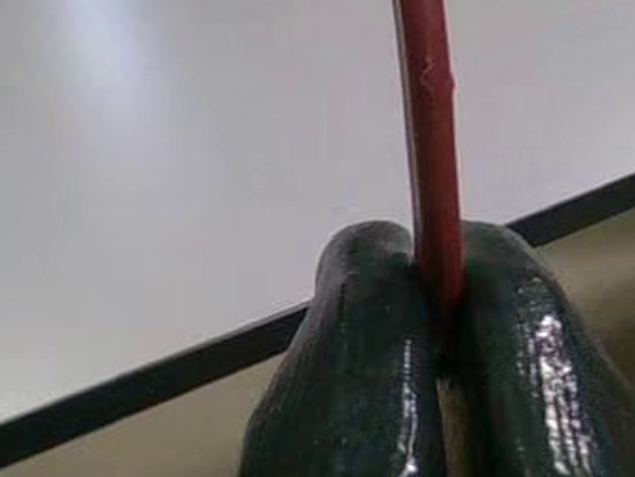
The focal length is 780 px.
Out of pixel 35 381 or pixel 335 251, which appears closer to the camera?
pixel 335 251

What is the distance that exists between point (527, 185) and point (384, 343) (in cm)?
25.2

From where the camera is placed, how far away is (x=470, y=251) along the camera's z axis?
8.1 cm

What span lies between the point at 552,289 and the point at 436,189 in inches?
0.59

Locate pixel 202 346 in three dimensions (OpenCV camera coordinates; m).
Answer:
(-0.035, 0.033, 0.246)

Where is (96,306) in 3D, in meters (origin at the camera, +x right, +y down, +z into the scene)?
(-0.073, 0.022, 0.264)

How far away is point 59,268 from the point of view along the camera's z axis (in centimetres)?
28.5

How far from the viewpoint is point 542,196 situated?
297 mm

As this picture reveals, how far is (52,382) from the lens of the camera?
23.9 cm

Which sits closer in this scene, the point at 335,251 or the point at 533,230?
the point at 335,251

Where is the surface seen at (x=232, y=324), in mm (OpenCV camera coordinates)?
(-26, 27, 249)

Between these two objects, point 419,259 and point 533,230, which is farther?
point 533,230

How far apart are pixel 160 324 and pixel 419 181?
0.617 feet

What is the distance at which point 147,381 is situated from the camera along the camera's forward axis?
0.24 meters

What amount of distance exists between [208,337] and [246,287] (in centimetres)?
2.4

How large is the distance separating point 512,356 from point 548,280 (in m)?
0.01

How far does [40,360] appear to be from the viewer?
9.73 inches

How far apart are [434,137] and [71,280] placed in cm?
22.8

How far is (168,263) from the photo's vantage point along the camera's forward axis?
28.0 cm

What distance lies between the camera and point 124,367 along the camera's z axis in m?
0.24

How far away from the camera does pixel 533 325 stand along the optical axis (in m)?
0.07
